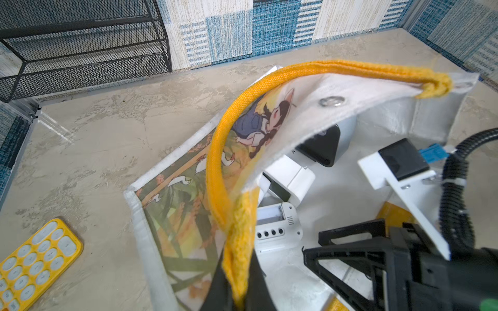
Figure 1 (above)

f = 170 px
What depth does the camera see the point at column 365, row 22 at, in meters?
0.579 m

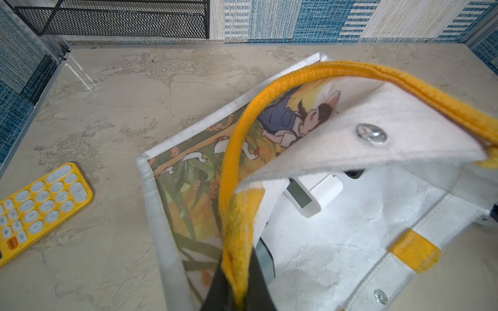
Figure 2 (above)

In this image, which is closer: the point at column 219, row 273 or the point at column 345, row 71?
the point at column 219, row 273

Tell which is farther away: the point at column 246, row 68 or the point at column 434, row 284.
the point at column 246, row 68

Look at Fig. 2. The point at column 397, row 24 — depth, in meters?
0.504 m

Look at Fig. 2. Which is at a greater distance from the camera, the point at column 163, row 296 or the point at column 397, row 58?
the point at column 397, row 58

